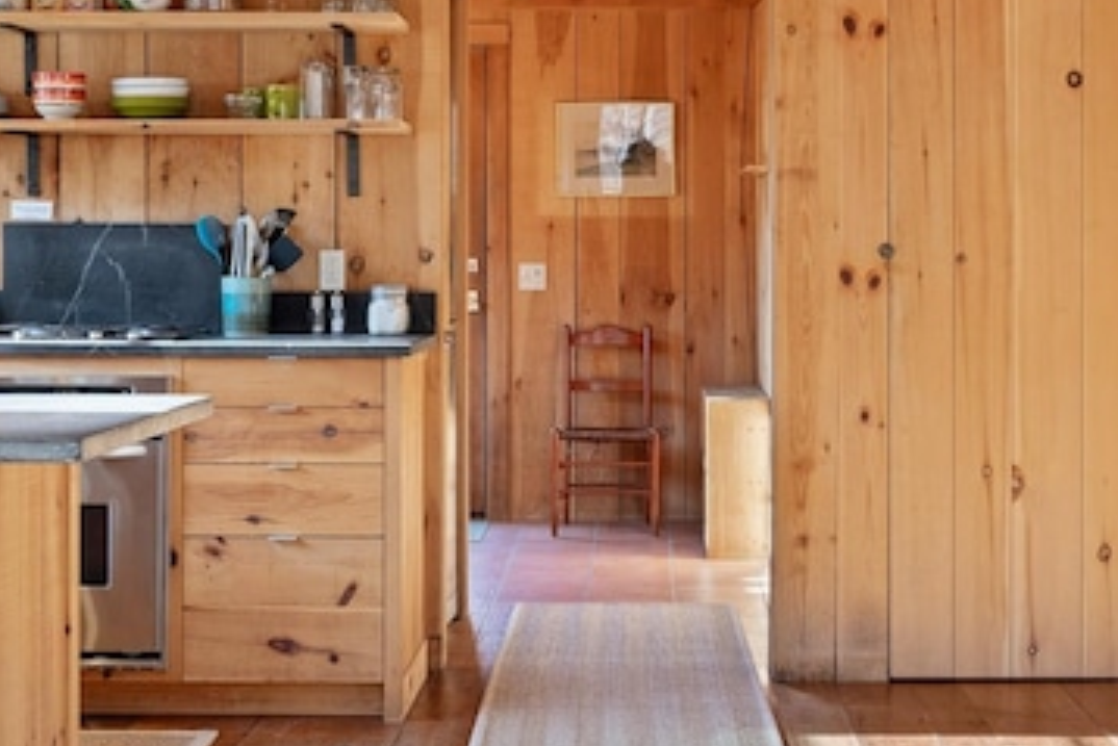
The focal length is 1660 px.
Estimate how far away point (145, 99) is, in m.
4.496
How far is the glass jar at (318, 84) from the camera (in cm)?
454.7
